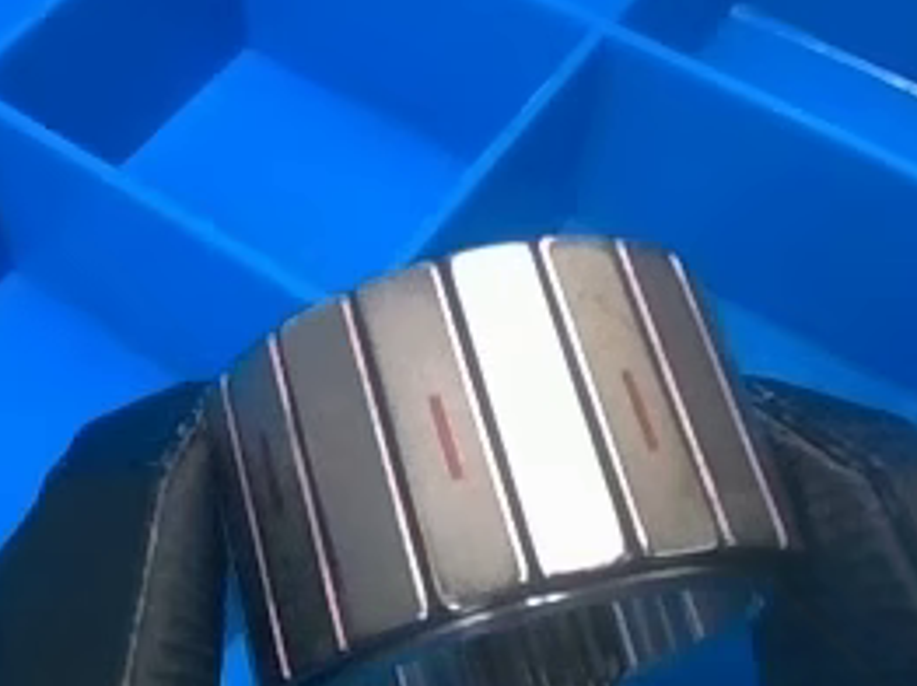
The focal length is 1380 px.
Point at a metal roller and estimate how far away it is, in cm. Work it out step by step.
Location: (502, 481)
Opposite edges: (242, 595), (747, 427)
Size in pixels = √((747 - 242)² + (595 - 427)²) = 532 px
Actual size ≈ 3.4 cm
Depth = focal length · actual size / size in pixels = 1380 · 3.4 / 532 = 8.8 cm
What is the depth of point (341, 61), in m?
0.187
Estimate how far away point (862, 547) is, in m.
0.079
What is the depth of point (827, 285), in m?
0.157
